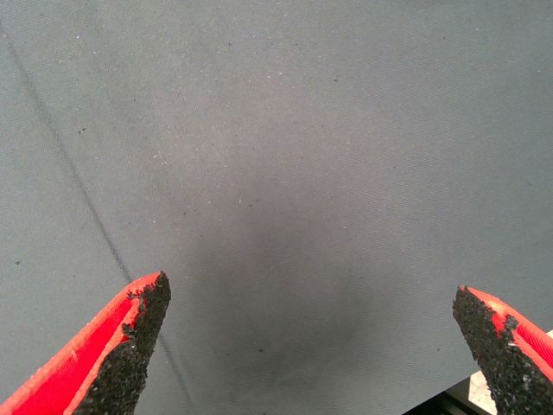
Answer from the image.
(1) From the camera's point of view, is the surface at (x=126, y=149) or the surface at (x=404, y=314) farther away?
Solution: surface at (x=404, y=314)
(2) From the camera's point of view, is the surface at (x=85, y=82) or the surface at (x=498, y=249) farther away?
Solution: surface at (x=498, y=249)
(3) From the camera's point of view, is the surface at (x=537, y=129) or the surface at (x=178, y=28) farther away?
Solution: surface at (x=537, y=129)
